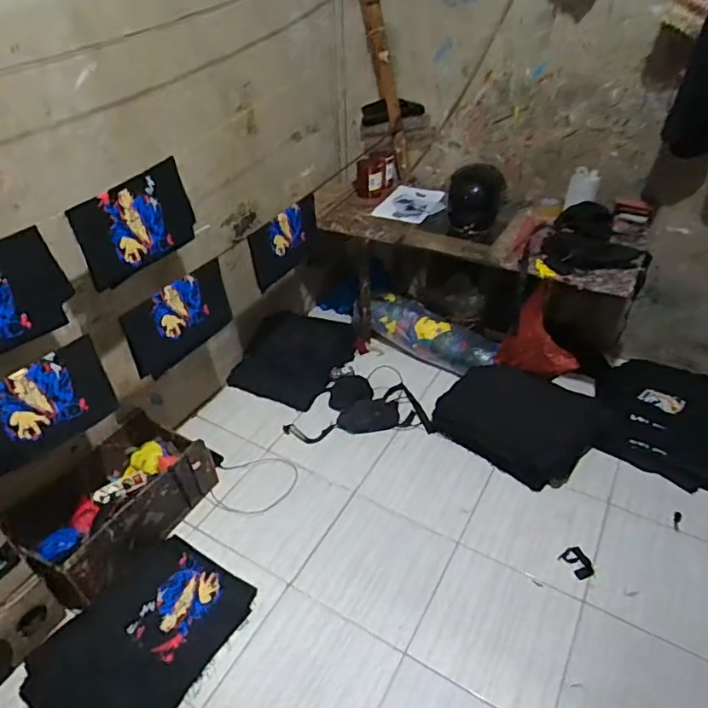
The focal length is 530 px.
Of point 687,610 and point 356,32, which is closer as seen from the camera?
point 687,610

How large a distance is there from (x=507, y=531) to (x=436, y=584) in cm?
38.1

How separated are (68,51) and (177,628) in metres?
1.736

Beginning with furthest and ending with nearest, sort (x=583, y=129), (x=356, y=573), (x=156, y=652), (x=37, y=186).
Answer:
(x=583, y=129)
(x=356, y=573)
(x=156, y=652)
(x=37, y=186)

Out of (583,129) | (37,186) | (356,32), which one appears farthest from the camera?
(356,32)

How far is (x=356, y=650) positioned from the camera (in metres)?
1.574

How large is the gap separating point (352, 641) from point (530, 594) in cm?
59.0

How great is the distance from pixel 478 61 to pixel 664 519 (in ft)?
6.588

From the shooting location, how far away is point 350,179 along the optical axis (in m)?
2.726

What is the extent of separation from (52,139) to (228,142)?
0.781m

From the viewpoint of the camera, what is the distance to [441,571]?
178.2 cm

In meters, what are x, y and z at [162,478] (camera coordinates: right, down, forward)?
(-0.682, 0.445, 1.874)

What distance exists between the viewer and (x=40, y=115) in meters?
1.447

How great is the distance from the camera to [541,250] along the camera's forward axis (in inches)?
81.57

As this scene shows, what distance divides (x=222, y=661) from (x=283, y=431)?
38.58 inches

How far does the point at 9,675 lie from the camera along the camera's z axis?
63.07 inches

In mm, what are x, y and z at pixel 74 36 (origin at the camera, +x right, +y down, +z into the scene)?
(-785, -893, 1480)

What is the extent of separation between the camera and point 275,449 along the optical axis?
7.517ft

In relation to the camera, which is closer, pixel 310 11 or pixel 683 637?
pixel 683 637

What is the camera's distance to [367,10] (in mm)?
2382

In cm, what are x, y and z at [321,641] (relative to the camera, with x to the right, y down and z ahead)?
(-10.0, 87.7, 160.9)

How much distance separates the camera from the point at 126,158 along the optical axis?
5.738 ft
